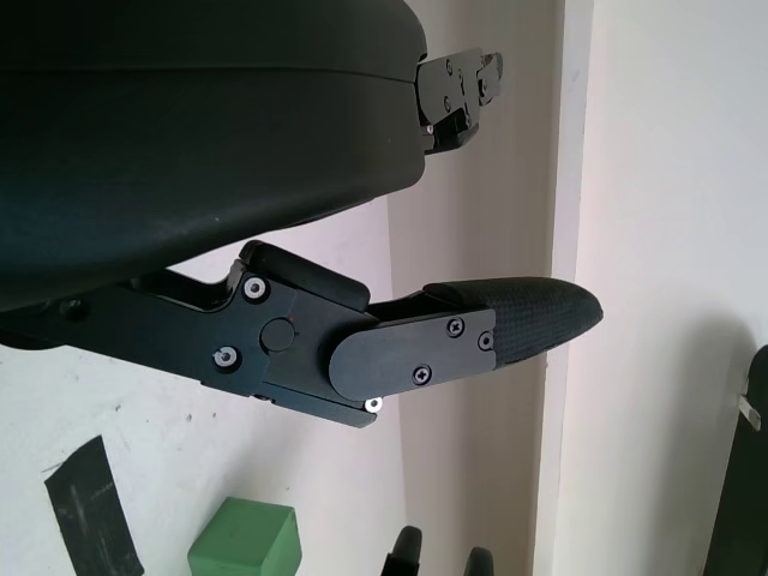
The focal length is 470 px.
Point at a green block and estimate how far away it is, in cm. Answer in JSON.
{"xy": [246, 544], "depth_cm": 24.5}
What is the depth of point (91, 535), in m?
0.19
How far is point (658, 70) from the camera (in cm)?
39.3
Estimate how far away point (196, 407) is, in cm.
24.6
